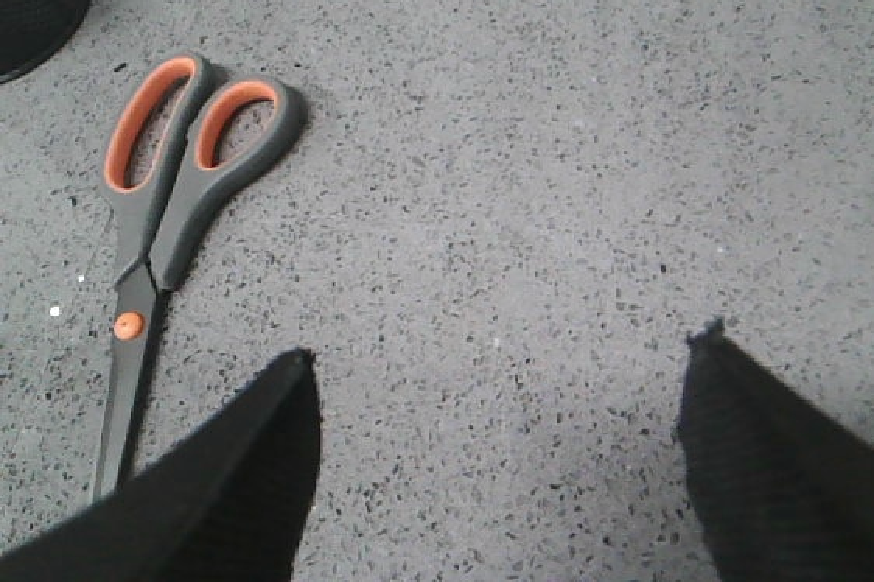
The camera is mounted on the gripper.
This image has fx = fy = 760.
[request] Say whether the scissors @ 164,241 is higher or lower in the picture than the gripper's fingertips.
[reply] Higher
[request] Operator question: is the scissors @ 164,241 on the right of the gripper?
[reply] Nope
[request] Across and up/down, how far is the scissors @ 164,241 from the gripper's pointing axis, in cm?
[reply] 12.4 cm left and 4.6 cm down
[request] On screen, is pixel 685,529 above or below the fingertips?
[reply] Below
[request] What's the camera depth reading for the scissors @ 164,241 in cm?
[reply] Roughly 28.3 cm
